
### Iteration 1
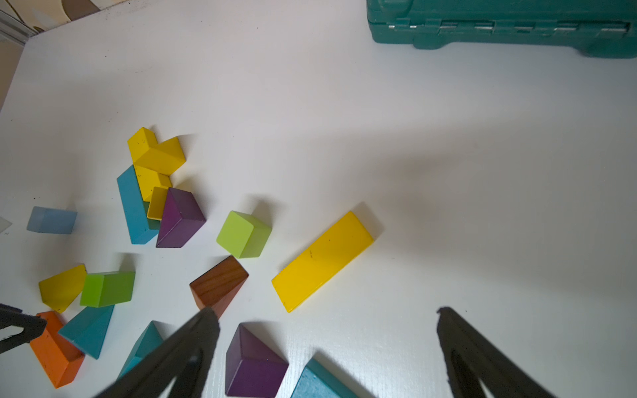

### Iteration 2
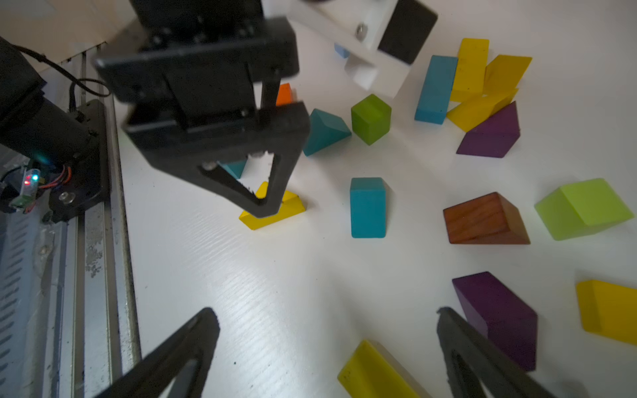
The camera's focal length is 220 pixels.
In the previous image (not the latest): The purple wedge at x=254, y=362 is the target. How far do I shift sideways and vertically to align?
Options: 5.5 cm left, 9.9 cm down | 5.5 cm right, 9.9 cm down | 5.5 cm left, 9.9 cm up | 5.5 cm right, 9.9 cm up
5.5 cm left, 9.9 cm down

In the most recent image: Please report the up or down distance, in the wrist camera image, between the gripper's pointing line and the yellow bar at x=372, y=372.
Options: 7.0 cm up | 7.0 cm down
7.0 cm down

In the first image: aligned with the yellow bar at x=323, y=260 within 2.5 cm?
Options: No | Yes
No

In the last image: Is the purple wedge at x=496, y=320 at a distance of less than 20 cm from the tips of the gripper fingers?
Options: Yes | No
Yes

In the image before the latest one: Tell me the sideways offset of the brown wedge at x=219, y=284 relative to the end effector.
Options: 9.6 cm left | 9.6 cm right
9.6 cm left

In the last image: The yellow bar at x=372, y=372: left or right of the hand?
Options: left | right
right

